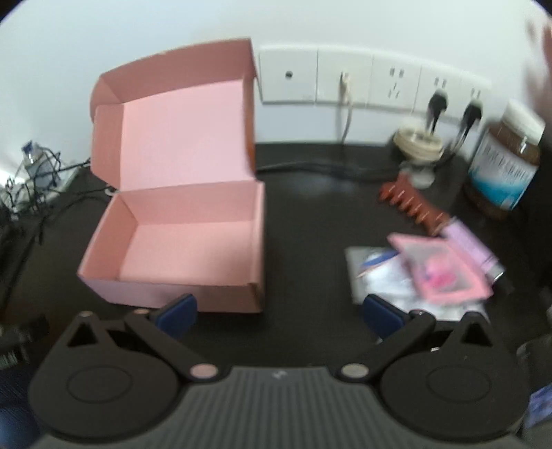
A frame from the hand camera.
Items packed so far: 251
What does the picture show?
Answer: An open pink box sits on a dark surface beside some small packets and other items, with black gripper fingers in the foreground.
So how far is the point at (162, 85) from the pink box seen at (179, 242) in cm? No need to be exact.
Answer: I get 18 centimetres.
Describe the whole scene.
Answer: A dark work surface holds an open, empty pink box on the left and a cluster of small packages on the right. Behind them is a white wall with a row of sockets, plugs and cables, and a jar with a white lid stands at the right. Two black gripper fingers reach in from the bottom.
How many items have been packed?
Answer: 251 items
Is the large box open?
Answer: Yes, its lid is up.
